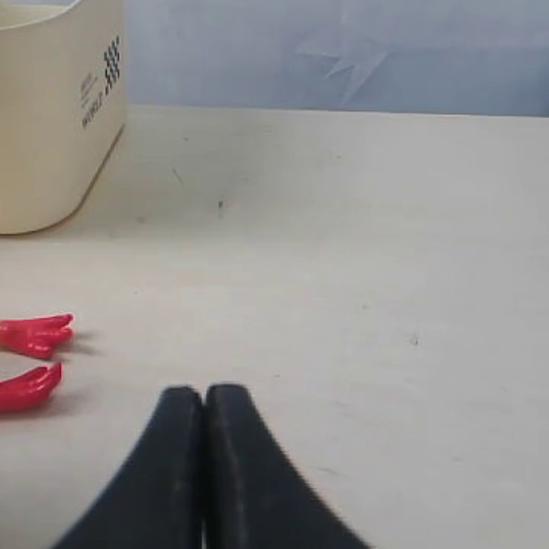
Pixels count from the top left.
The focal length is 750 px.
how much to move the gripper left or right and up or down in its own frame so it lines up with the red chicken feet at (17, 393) 3.4 inches left / 4.9 inches down
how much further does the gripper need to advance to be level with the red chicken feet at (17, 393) approx. 8.5 inches
